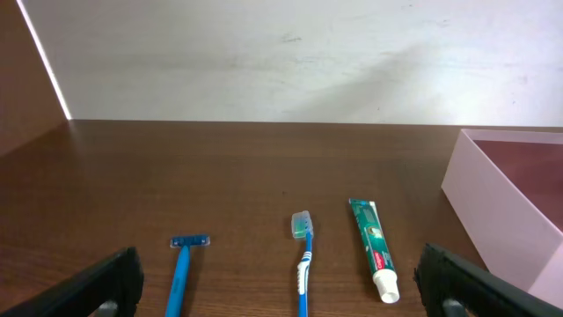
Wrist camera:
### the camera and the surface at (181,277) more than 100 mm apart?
yes

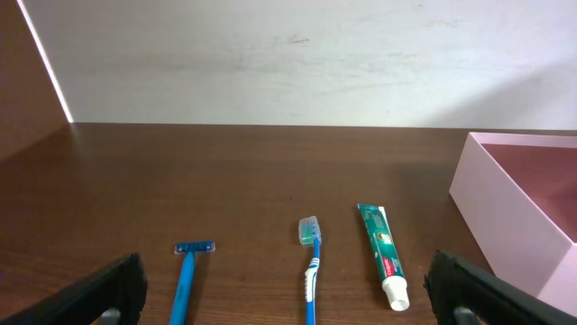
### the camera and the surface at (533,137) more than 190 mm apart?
yes

